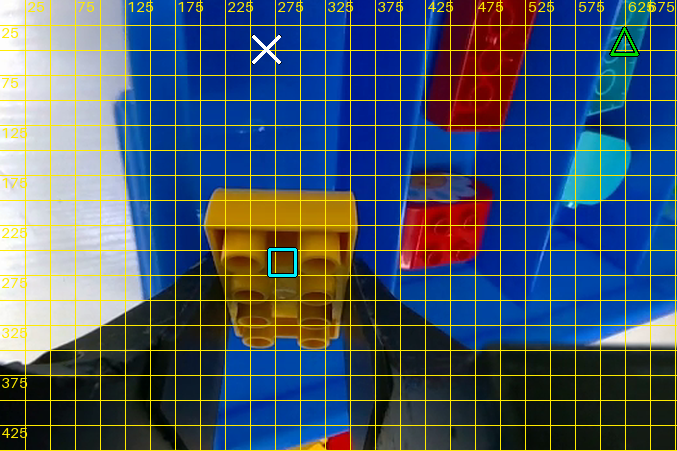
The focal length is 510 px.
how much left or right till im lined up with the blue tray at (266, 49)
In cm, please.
left: 1.0
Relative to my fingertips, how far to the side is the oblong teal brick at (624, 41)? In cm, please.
right: 15.9
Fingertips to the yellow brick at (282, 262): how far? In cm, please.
3.0
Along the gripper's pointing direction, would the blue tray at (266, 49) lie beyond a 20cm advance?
No.
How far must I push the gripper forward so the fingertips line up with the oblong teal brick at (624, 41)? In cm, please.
13.6
